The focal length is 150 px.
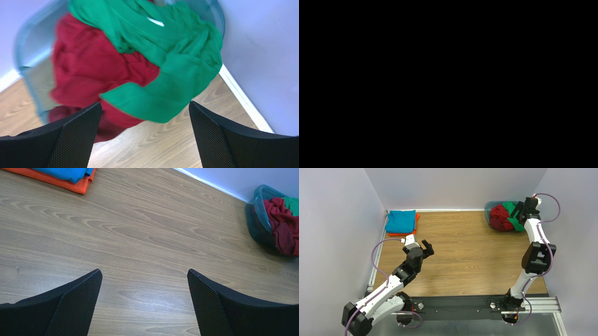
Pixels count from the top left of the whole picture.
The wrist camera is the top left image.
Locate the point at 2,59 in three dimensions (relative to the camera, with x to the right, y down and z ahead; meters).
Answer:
(-0.332, -0.057, 0.341)

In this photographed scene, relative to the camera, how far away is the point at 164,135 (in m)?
0.318

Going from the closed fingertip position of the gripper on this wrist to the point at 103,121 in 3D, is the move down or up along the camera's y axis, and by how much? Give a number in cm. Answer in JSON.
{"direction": "down", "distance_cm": 3.8}

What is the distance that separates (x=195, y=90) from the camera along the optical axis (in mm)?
227

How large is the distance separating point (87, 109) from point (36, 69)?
9.45 inches

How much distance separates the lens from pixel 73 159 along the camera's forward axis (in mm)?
96

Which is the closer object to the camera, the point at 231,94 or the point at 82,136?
the point at 82,136

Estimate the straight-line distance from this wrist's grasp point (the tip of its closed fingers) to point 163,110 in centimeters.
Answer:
7.2

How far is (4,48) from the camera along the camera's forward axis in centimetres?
32.1

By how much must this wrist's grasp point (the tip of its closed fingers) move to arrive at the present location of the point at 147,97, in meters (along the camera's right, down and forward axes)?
(0.002, -0.003, 0.061)

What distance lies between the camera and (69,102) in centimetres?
22.1

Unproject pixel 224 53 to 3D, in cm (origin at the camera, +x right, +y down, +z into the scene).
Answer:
(14.5, -6.0, 29.5)

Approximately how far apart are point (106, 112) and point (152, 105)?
0.250ft

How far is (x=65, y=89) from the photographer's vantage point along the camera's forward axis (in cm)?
22.1

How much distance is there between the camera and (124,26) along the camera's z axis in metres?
0.262

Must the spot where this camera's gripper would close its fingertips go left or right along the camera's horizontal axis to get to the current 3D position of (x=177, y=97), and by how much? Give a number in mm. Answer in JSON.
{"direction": "right", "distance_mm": 44}

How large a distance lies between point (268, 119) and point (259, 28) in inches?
6.76

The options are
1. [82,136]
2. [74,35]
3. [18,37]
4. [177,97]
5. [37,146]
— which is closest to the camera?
[37,146]

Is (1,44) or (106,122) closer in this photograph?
(106,122)

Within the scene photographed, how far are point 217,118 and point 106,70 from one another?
0.660 feet

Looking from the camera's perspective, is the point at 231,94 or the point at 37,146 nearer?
the point at 37,146

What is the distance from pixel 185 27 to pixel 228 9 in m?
0.071

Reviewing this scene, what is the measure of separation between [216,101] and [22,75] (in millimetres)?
381

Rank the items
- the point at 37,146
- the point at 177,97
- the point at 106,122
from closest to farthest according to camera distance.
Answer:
1. the point at 37,146
2. the point at 177,97
3. the point at 106,122

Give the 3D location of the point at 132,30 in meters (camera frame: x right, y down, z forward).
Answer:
(-0.029, -0.094, 0.263)

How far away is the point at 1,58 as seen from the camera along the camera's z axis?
0.338 meters

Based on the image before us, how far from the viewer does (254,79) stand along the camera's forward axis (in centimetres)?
26.7
